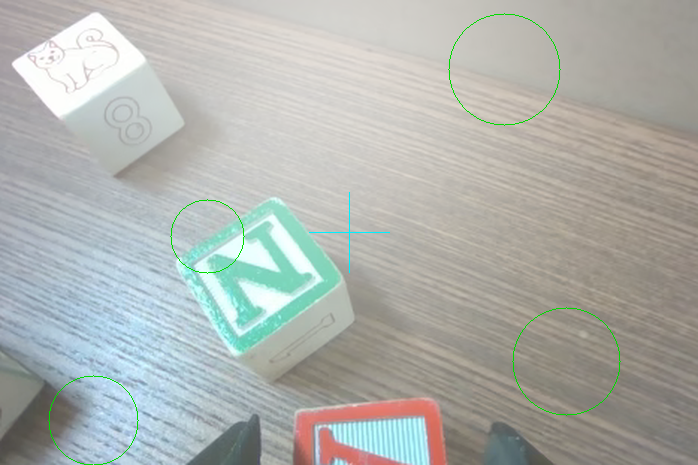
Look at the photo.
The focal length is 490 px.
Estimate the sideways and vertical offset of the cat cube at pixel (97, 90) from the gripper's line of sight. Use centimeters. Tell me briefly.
Translate 7.9 cm to the left and 6.0 cm up.
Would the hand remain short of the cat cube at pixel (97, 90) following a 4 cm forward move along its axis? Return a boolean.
True
